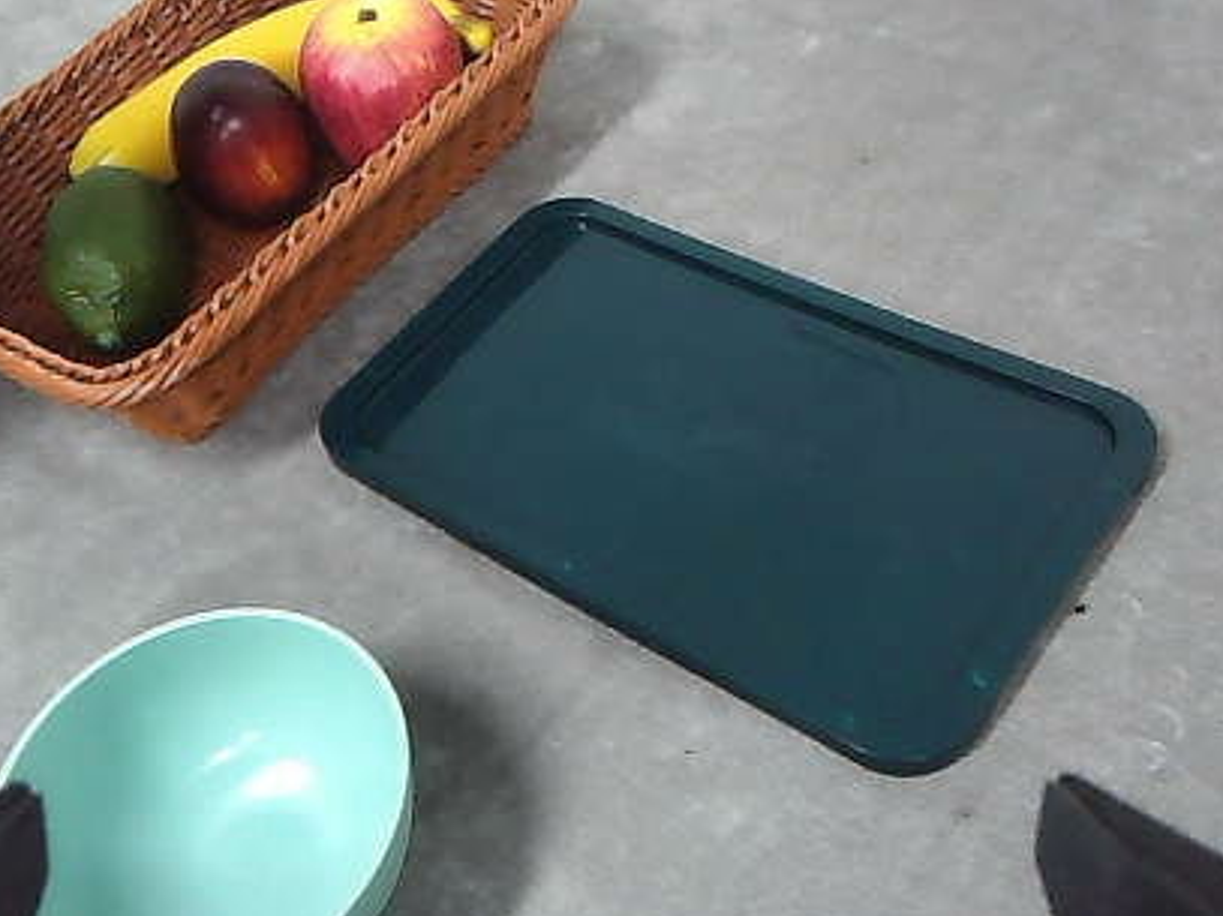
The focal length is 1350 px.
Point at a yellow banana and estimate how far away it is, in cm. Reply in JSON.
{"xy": [160, 91], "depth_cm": 59.2}
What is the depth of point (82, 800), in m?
0.400
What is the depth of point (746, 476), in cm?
46.8
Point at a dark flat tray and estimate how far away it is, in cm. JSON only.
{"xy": [743, 458], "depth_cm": 47.4}
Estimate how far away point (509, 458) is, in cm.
49.2
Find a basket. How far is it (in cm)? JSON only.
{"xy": [461, 115], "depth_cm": 53.2}
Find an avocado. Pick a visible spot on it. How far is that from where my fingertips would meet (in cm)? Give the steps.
Where the fingertips would meet: pixel (551, 822), depth ≈ 12.3 cm
Avocado: pixel (118, 250), depth ≈ 50.9 cm
Forward = object depth − fingertip depth = 50.9 − 12.3 = 38.6 cm
Right of the fingertips ≈ -15.9 cm
Down from the fingertips ≈ -12.2 cm
Total distance = √(forward² + right² + down²) = √(38.6² + (-15.9)² + (-12.2)²) = 43.5 cm
